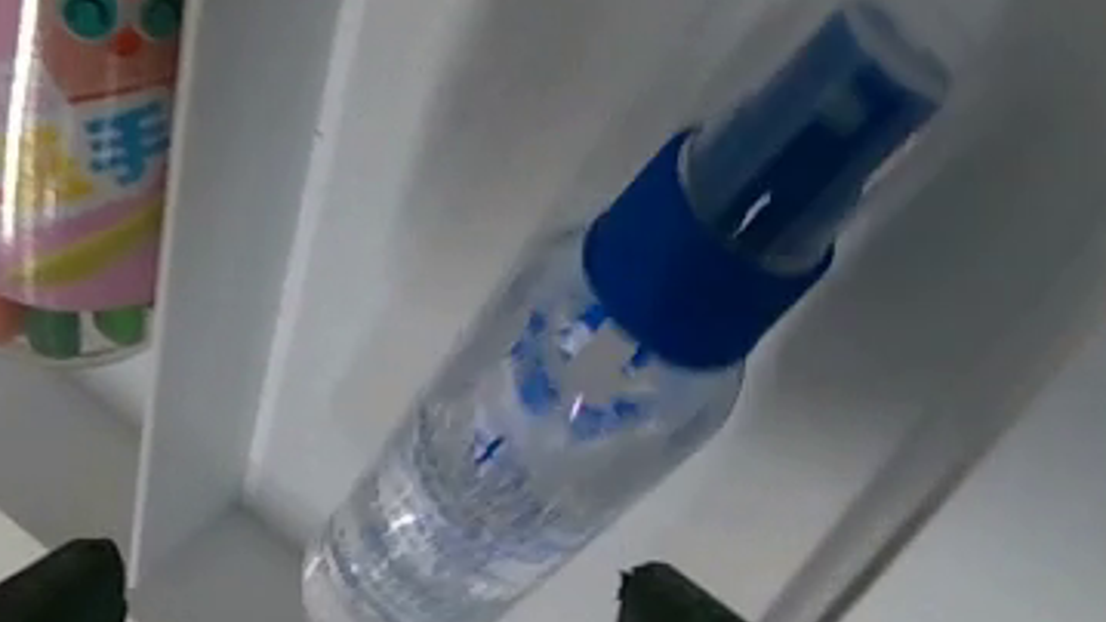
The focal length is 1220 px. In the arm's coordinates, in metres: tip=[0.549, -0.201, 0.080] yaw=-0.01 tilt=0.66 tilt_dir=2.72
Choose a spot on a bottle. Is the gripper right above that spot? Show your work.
Bottle: at (710, 214)
Where the gripper would land: (578, 380)
Offset right in the image ≈ 0.026 m
Offset up in the image ≈ 0.043 m
Image right, in the arm's axes = (cos(yaw), sin(yaw)) = (cos(-0.01), sin(-0.01)) = (1.000, -0.010)
Image up, in the arm's axes = (-sin(yaw), cos(yaw)) = (0.010, 1.000)
Move = offset right × image right + offset up × image up = 0.026 × (1.000, -0.010) + 0.043 × (0.010, 1.000) = (0.026, 0.043) m
Goal = tip + move = (0.549, -0.201) + (0.026, 0.043) = (0.575, -0.158) m
Distance to move = √(0.026² + 0.043²) = 0.050 m
Lined up (within 0.02 m)? 0.050 ≥ 0.02, so no
